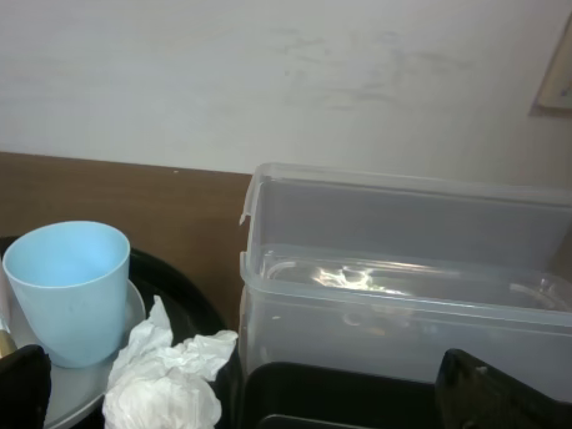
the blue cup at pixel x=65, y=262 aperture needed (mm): 70
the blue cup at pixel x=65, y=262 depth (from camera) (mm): 291
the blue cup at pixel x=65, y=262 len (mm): 99
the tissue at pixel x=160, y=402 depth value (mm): 224
